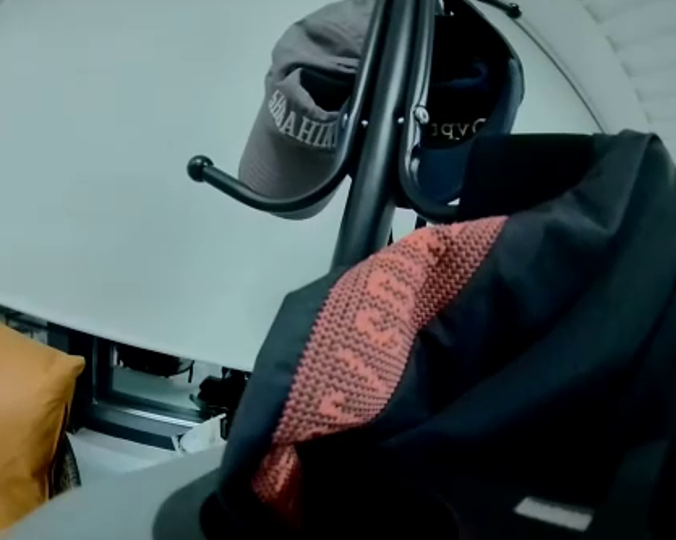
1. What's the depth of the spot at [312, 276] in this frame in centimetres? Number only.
53.8
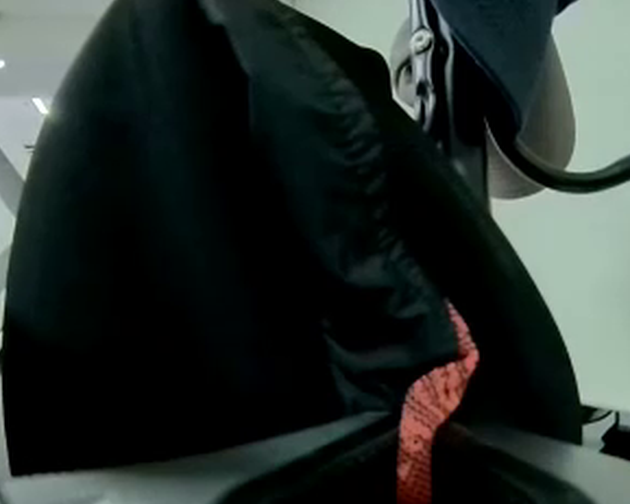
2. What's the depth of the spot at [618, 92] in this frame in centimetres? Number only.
30.8
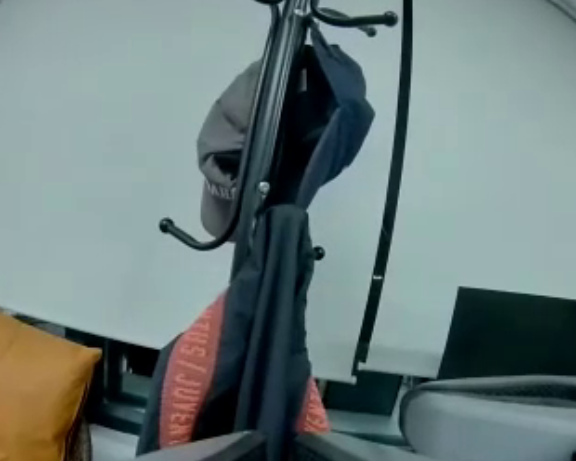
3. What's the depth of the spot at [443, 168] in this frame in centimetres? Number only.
75.9
